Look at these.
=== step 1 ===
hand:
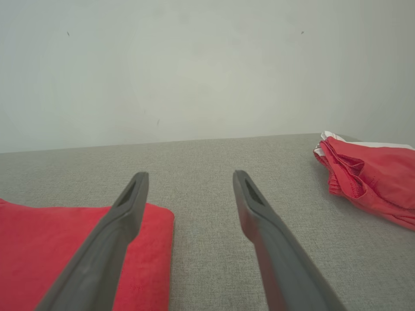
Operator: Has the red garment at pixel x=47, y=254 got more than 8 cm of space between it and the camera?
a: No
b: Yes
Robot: b: Yes
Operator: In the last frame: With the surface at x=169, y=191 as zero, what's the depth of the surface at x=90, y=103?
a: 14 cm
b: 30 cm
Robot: b: 30 cm
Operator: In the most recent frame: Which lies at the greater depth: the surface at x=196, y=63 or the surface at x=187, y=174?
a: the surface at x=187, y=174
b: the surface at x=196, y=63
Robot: b: the surface at x=196, y=63
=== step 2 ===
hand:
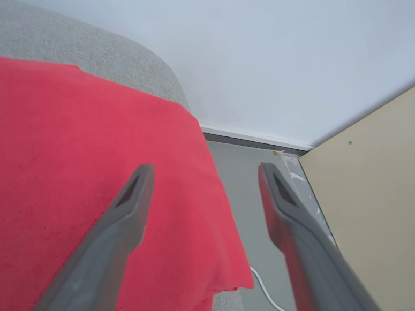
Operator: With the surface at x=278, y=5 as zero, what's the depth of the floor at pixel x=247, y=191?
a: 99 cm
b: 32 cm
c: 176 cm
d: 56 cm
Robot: b: 32 cm
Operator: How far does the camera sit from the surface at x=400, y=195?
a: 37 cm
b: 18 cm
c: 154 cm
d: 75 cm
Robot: d: 75 cm
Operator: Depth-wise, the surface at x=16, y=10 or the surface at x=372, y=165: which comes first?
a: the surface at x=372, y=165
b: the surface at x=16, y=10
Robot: b: the surface at x=16, y=10
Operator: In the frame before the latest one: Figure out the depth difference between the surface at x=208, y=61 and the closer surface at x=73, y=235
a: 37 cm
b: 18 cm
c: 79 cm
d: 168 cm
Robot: a: 37 cm
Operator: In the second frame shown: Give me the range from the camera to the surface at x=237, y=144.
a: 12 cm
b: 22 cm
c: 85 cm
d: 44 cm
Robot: c: 85 cm
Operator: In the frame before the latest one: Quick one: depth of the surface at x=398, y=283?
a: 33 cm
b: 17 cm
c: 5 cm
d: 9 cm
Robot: b: 17 cm
